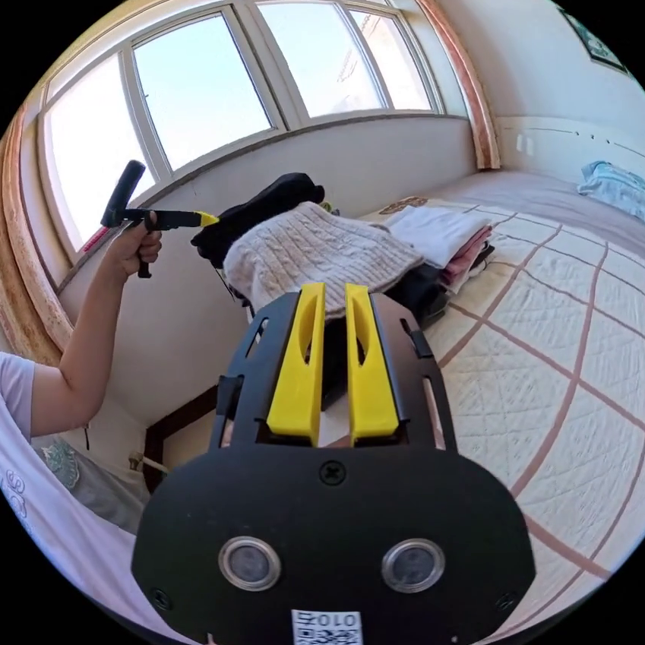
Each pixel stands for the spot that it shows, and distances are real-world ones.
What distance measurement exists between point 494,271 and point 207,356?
4.548ft

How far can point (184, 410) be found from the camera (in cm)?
126.0

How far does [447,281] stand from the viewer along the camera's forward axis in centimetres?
38.2

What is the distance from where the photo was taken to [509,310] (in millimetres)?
312

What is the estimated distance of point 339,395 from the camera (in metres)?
0.341

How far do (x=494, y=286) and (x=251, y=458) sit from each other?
0.526 metres

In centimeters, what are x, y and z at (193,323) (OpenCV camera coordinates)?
(-71.2, 0.9, 105.7)

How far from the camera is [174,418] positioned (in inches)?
49.20

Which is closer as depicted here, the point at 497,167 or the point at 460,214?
the point at 460,214

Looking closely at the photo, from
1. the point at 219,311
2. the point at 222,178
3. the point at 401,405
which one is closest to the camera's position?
the point at 401,405

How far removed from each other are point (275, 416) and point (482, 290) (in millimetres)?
489

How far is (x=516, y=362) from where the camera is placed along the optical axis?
24.0 centimetres

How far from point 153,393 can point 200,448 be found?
0.472 meters

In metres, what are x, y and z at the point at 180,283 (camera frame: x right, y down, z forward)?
(-0.728, -0.189, 0.943)

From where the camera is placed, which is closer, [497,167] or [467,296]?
[467,296]

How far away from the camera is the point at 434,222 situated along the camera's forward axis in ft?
1.492

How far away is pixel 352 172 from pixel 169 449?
2195 millimetres

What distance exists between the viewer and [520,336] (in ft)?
0.867

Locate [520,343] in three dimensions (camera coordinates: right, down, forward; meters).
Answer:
(0.328, 0.039, 0.259)

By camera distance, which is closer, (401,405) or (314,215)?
(401,405)

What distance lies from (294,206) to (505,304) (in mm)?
569

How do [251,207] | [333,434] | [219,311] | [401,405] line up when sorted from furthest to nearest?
[219,311] > [251,207] > [333,434] > [401,405]

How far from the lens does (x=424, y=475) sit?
1.70 inches
